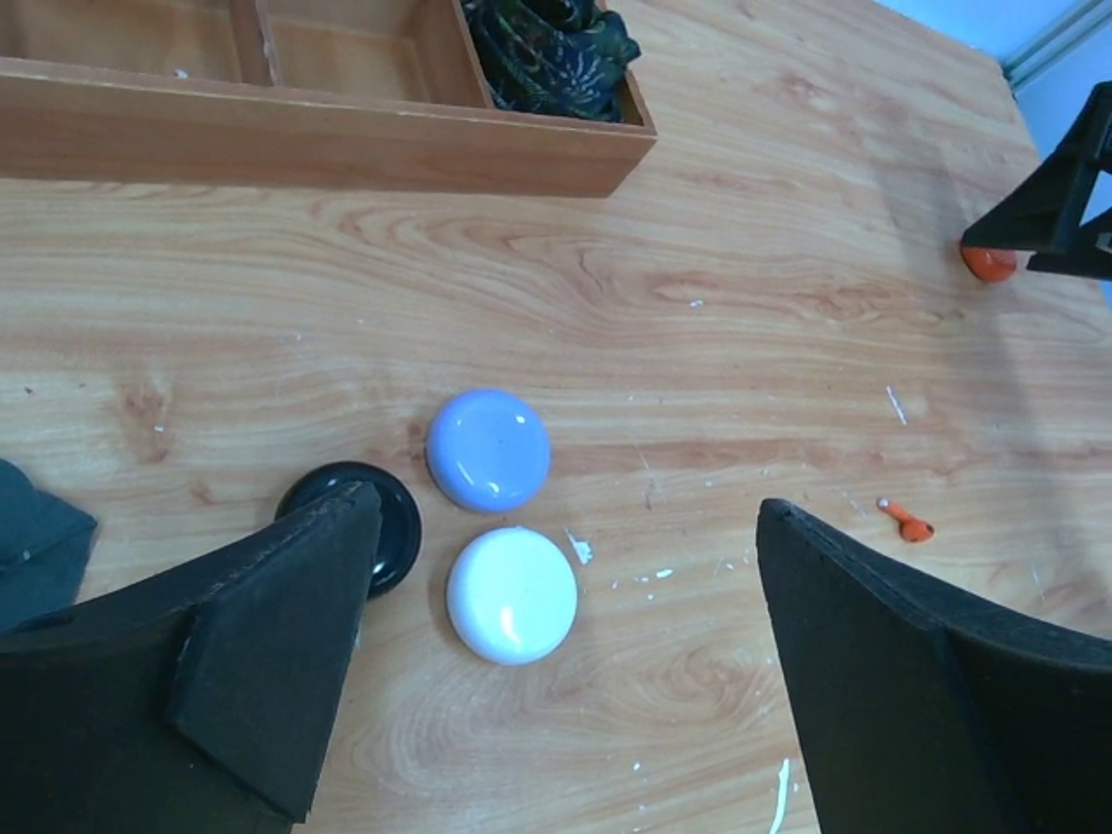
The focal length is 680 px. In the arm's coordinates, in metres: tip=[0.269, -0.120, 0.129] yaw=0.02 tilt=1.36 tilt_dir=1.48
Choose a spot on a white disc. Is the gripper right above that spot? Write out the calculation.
White disc: pixel (511, 595)
Where the gripper would land: (416, 602)
Gap right in the picture ≈ 0.029 m
Gap up in the picture ≈ 0.002 m
Picture right, in the arm's axes = (cos(yaw), sin(yaw)) = (cos(0.02), sin(0.02)) = (1.000, 0.020)
Picture up, in the arm's axes = (-sin(yaw), cos(yaw)) = (-0.020, 1.000)
Move = gap right × picture right + gap up × picture up = 0.029 × (1.000, 0.020) + 0.002 × (-0.020, 1.000) = (0.029, 0.003) m
Target = tip + move = (0.269, -0.120) + (0.029, 0.003) = (0.298, -0.117) m
Distance to move = √(0.029² + 0.003²) = 0.029 m
Lined up (within 0.02 m)? 0.029 ≥ 0.02, so no
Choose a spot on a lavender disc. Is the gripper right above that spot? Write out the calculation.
Lavender disc: pixel (489, 449)
Where the gripper would land: (416, 602)
Gap right in the picture ≈ 0.016 m
Gap up in the picture ≈ 0.056 m
Picture right, in the arm's axes = (cos(yaw), sin(yaw)) = (cos(0.02), sin(0.02)) = (1.000, 0.020)
Picture up, in the arm's axes = (-sin(yaw), cos(yaw)) = (-0.020, 1.000)
Move = gap right × picture right + gap up × picture up = 0.016 × (1.000, 0.020) + 0.056 × (-0.020, 1.000) = (0.015, 0.056) m
Target = tip + move = (0.269, -0.120) + (0.015, 0.056) = (0.284, -0.064) m
Distance to move = √(0.015² + 0.056²) = 0.058 m
Lined up (within 0.02 m)? 0.058 ≥ 0.02, so no
